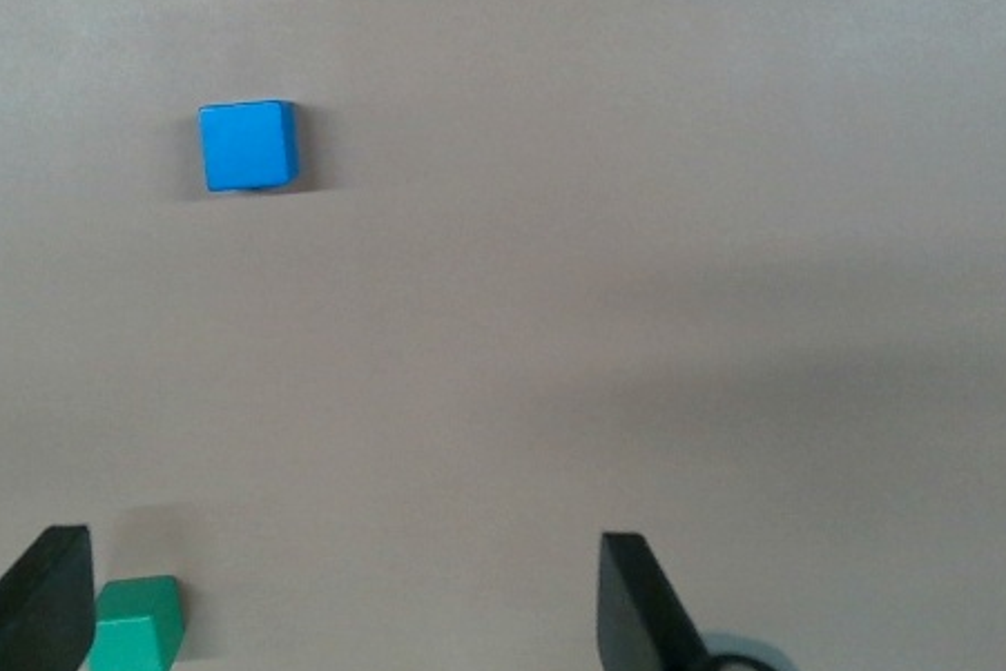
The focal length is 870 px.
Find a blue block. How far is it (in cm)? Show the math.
Pixel: (250, 137)
Endpoints: (204, 149), (295, 141)
Apparent size = √((295 − 204)² + (149 − 141)²) = 91 px
Physical size ≈ 5.3 cm
Depth = focal length × physical size / apparent size = 870 × 5.3 / 91 = 50.7 cm
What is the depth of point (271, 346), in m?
0.57
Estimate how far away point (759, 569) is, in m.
0.59
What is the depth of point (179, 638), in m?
0.59
